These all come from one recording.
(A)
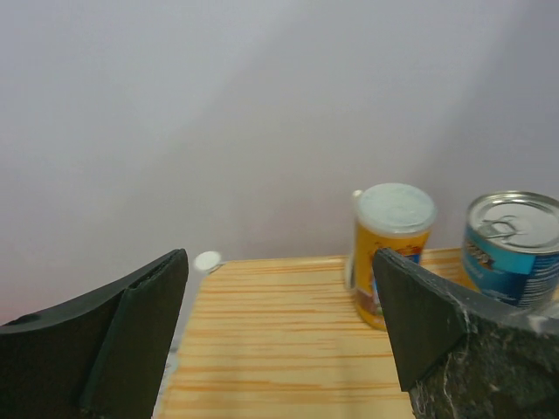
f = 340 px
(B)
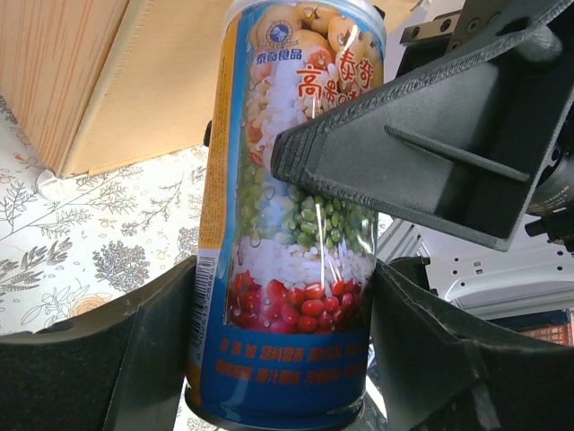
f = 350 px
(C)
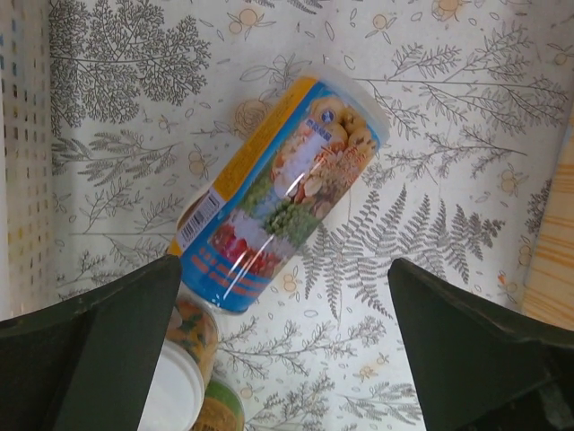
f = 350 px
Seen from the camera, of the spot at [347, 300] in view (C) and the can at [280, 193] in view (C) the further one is the spot at [347, 300] in view (C).
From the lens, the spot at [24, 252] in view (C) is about 7.5 in away.
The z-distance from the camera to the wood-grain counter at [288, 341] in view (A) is 13.9 in.
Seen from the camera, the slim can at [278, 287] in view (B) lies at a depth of 3.9 in.
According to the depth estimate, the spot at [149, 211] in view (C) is 9.8 in from the camera.
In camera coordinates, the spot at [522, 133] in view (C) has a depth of 9.8 in.
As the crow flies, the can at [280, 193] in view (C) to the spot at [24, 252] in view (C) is 5.7 in.
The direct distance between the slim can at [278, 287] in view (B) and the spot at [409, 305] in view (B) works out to 1.4 in.
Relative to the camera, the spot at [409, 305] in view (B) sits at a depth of 3.5 in.
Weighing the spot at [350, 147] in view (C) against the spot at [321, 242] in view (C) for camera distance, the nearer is the spot at [350, 147] in view (C).
